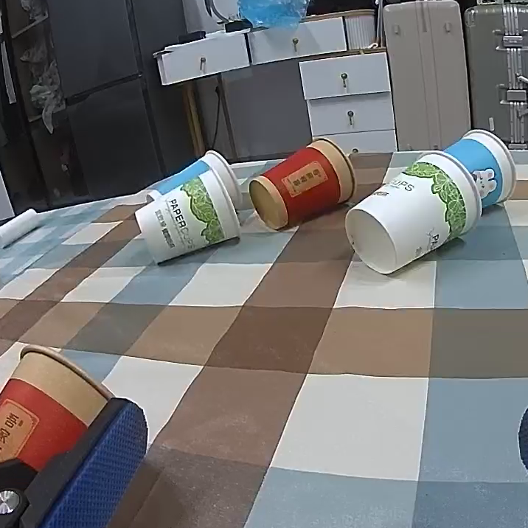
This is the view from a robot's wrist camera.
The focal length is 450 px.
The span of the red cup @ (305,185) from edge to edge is 6.1 cm.
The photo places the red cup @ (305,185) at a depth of 41.3 cm.
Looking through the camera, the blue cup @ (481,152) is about 37.2 cm away.
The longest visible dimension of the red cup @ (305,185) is 10.1 cm.
